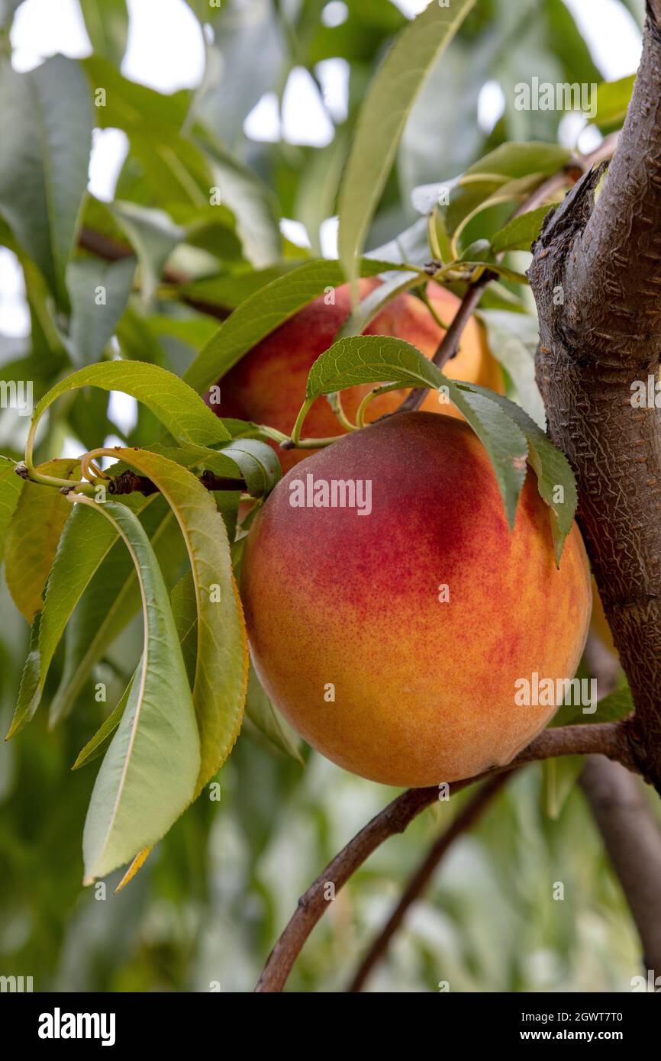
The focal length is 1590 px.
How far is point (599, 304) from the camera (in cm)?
32.8
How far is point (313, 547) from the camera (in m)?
0.345
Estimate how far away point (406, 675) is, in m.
0.337
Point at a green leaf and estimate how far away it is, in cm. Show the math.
Pixel: (146, 730)
Edge pixels: (133, 514), (133, 857)
Apparent span = 857 - 514 = 343 px
Physical span ≈ 6.6 cm
Depth = focal length · physical span / apparent span = 1590 · 6.6 / 343 = 30.6 cm
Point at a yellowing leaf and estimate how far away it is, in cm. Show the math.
Pixel: (36, 537)
Edge pixels: (19, 609), (55, 460)
Apparent span = √((55 - 19)² + (609 - 460)²) = 153 px
Physical span ≈ 3.7 cm
Depth = focal length · physical span / apparent span = 1590 · 3.7 / 153 = 38.5 cm
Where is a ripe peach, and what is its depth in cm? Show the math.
Pixel: (398, 610)
Edge pixels: (366, 429), (456, 775)
Apparent span = √((456 - 366)² + (775 - 429)²) = 358 px
Physical span ≈ 7.7 cm
Depth = focal length · physical span / apparent span = 1590 · 7.7 / 358 = 34.2 cm
